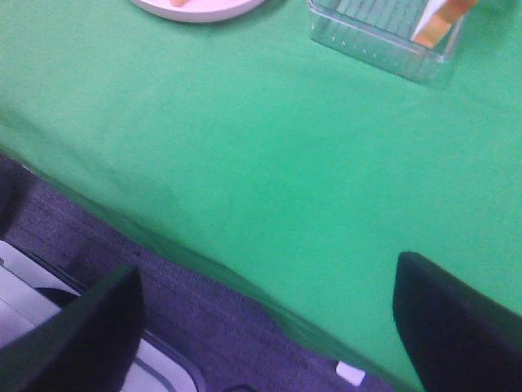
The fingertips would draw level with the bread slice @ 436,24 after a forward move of 0.287 m.
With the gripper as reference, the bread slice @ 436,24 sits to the right.
